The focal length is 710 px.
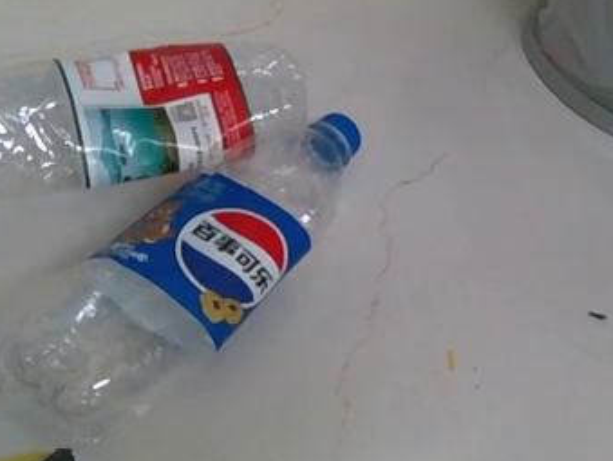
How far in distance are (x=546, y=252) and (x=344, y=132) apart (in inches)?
5.80

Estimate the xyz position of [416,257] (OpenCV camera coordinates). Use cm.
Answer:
(6.5, 1.6, 41.1)

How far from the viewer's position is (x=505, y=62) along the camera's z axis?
1.831 feet

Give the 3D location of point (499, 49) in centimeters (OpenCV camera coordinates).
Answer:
(15.9, -14.9, 56.8)

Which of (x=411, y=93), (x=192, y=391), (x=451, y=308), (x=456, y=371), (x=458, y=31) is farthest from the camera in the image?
(x=458, y=31)

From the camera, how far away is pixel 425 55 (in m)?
0.542

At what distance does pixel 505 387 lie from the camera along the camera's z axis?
0.365m

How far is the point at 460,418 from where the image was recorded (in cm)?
35.0

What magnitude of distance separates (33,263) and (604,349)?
0.308m

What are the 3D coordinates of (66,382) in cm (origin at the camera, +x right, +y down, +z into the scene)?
(-8.9, 5.7, 28.3)

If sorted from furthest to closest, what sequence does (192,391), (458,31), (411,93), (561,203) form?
(458,31) → (411,93) → (561,203) → (192,391)

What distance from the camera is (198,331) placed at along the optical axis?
0.313 meters

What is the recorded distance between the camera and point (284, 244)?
349 millimetres

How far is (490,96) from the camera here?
524mm

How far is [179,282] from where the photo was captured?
0.319 metres

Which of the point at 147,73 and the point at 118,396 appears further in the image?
the point at 147,73

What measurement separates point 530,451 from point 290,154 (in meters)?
0.209

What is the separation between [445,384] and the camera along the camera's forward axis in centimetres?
36.1

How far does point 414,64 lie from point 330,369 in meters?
0.272

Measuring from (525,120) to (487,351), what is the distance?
21.2cm

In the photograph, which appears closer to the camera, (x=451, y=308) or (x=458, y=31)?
(x=451, y=308)

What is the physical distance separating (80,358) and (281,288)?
0.394ft
